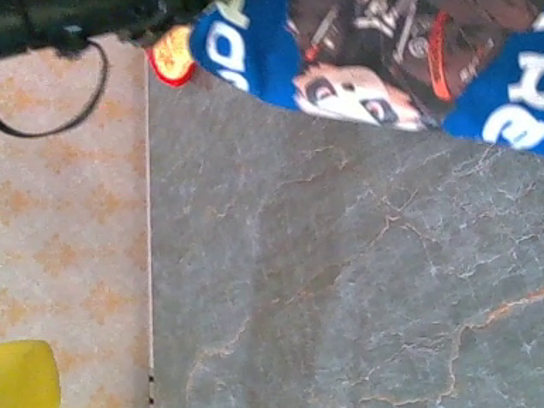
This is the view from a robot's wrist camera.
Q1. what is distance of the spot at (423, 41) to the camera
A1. 30.3 cm

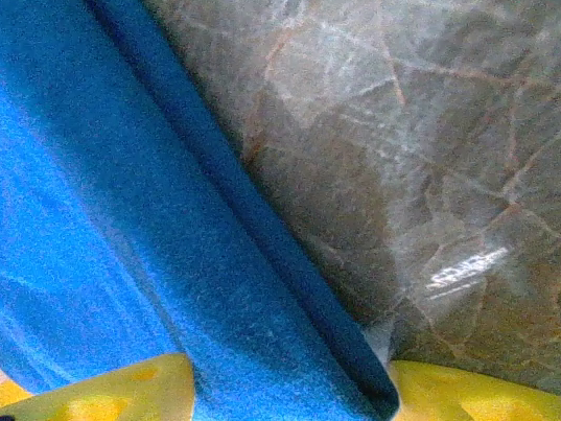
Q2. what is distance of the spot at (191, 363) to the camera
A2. 8.7 cm

